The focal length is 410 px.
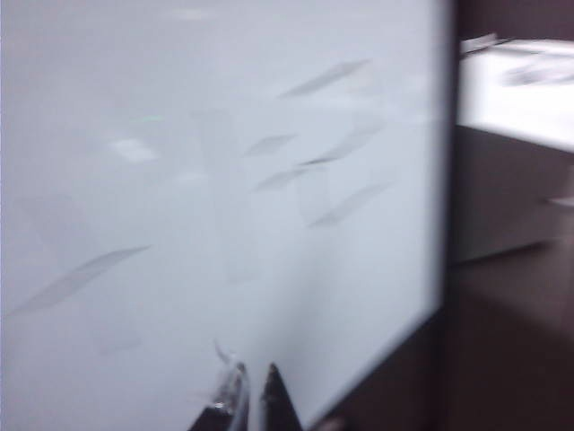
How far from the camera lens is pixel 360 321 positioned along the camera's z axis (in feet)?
1.40

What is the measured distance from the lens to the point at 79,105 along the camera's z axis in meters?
0.18

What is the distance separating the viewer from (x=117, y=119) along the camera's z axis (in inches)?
7.81

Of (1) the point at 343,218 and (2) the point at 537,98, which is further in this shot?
(2) the point at 537,98

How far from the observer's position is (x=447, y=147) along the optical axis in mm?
427

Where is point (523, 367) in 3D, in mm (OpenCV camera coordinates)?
(676, 447, 1210)

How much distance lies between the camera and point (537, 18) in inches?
43.19

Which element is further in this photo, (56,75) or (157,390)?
(157,390)

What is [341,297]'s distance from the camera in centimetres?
38.5

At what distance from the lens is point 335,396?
0.45 meters

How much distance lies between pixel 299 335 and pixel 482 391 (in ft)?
3.41

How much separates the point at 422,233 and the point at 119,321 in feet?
1.08

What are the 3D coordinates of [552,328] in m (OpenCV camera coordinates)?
(0.826, 0.358, 1.311)

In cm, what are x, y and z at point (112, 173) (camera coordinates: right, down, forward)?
(-9.1, -2.1, 20.5)

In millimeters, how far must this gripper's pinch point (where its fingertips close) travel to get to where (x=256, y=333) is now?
235

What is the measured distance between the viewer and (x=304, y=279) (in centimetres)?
33.9

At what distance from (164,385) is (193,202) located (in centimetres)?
13.1

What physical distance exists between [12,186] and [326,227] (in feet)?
0.71

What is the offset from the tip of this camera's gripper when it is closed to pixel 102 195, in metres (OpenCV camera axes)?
(-0.087, -0.049, 0.111)

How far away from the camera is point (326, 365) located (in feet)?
1.35

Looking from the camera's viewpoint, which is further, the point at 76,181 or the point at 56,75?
the point at 76,181

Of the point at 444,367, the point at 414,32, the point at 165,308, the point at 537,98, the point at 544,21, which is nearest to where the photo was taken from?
the point at 165,308

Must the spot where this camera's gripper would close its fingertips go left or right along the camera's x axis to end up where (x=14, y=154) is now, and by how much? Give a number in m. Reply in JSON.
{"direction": "left", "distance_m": 0.110}

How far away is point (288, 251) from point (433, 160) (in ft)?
0.65

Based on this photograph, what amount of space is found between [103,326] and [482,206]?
4.723ft

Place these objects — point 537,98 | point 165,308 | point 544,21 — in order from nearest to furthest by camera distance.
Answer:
point 165,308, point 537,98, point 544,21

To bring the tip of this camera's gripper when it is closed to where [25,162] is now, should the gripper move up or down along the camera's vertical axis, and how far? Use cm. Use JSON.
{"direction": "up", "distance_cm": 6.2}
